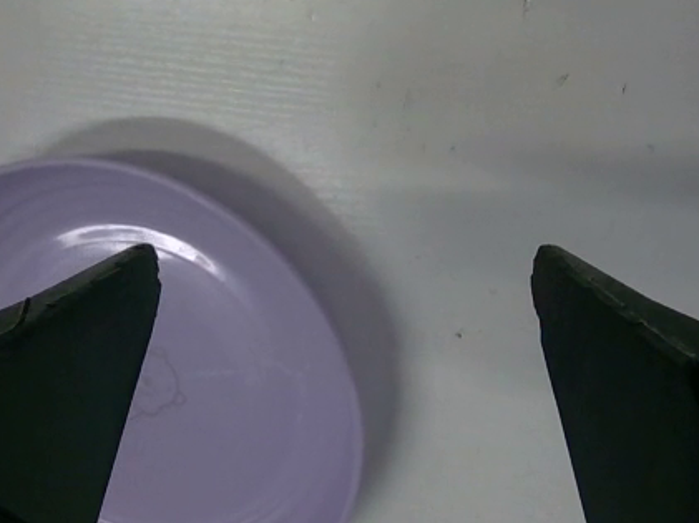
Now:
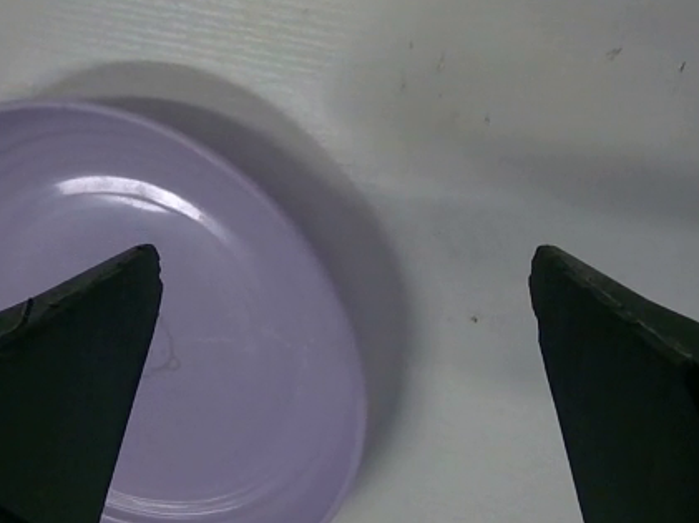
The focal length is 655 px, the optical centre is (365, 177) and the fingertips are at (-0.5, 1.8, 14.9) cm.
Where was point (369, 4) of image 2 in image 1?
[338, 51]
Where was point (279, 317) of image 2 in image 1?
[276, 347]
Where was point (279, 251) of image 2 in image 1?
[272, 284]
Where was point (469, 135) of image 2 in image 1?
[437, 164]
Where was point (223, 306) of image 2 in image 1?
[223, 340]
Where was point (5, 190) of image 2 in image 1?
[14, 245]
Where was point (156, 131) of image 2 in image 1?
[151, 180]
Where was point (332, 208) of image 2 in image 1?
[318, 240]
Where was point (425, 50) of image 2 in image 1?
[392, 90]
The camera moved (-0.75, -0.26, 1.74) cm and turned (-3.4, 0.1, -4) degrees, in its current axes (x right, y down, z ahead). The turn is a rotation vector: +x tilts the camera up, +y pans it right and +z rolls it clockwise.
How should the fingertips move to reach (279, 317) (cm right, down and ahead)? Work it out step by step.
Same point in image 1: (276, 347)
Lens distortion: small
Corrected for the turn = (276, 347) rotated by (3.4, -0.1, 4) degrees = (266, 300)
Disparity in y = 300 - 317 = -17 px
Pixels from centre = 300 - 177 = 123 px
Depth = (focal length * move down - pixels from centre * move ahead) / disparity = (655 * (-0.26) - 123 * 1.74) / (-17) = (-170.3 - 214.02) / (-17) = -384.32 / (-17) = 22.6 cm
Right of the camera = (x - centre x) * depth / focal length = (279 - 365) * 22.6 / 655 = -3.0 cm
Down from the camera = (y - centre y) * depth / focal length = (317 - 177) * 22.6 / 655 = 4.8 cm
From the fingertips = (right, down, depth) - fingertips = (-3.0, 4.8, 22.6) - (-0.5, 1.8, 14.9) = (-2.5, 3.0, 7.7) cm
Would the fingertips close on that exact spot? no
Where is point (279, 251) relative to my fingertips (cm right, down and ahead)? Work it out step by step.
Same point in image 1: (272, 284)
Lens distortion: small, but the shift is too small to rely on once the turn is undone
Estimated depth ~ 22.1 cm
Right of the camera = (x - centre x) * depth / focal length = (279 - 365) * 22.1 / 655 = -2.9 cm
Down from the camera = (y - centre y) * depth / focal length = (251 - 177) * 22.1 / 655 = 2.5 cm
From the fingertips = (right, down, depth) - fingertips = (-2.9, 2.5, 22.1) - (-0.5, 1.8, 14.9) = (-2.4, 0.7, 7.2) cm
Would the fingertips close on that exact spot? no
